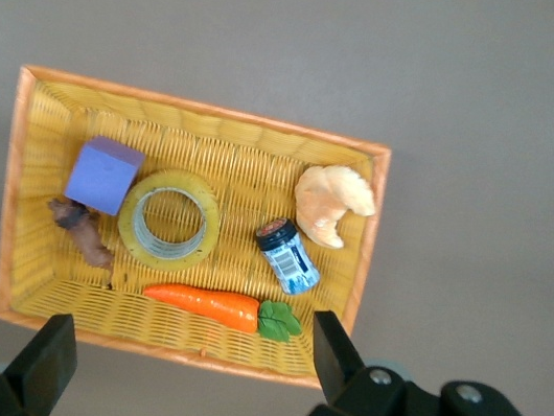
Pointing the TCP at the purple cube at pixel 107,164 means moving it in the image up.
To face the yellow tray at pixel 253,158 head-on, the arm should shift in its camera frame up.
Horizontally, the yellow tray at pixel 253,158 is offset from the gripper to the right.
Lining my fingers up with the purple cube at pixel 107,164 takes a sideways move of 0.103 m left.
Projected onto the approach axis, the distance from the fingertips to the purple cube at pixel 107,164 comes to 0.253 m.
Counting only the direction the gripper points, the yellow tray at pixel 253,158 is ahead of the jaw tips by 0.311 m.
